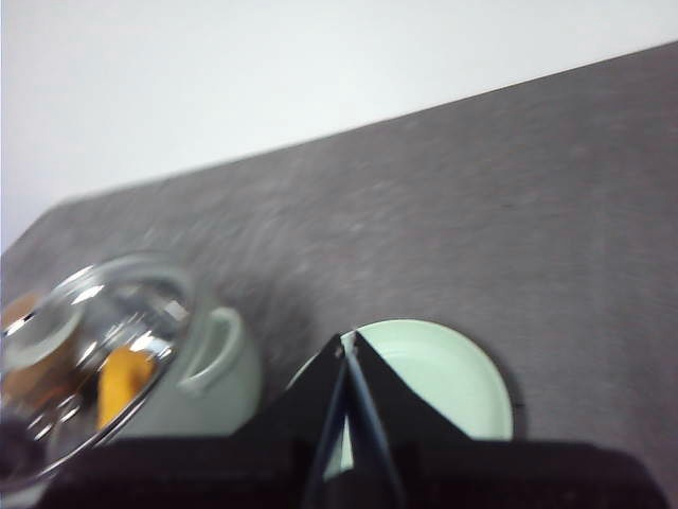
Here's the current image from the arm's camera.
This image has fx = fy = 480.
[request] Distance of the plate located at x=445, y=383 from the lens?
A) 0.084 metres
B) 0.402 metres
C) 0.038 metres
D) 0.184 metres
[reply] B)
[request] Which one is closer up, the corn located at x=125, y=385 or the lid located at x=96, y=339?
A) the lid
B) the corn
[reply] B)
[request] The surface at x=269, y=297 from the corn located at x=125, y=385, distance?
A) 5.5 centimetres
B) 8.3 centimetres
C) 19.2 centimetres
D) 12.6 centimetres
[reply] C)
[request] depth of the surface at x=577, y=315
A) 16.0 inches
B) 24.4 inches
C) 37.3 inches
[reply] A)
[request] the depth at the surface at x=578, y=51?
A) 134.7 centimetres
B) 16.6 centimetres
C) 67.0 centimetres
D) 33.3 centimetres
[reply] C)
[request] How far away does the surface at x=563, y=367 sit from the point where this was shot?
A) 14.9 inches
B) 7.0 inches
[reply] A)
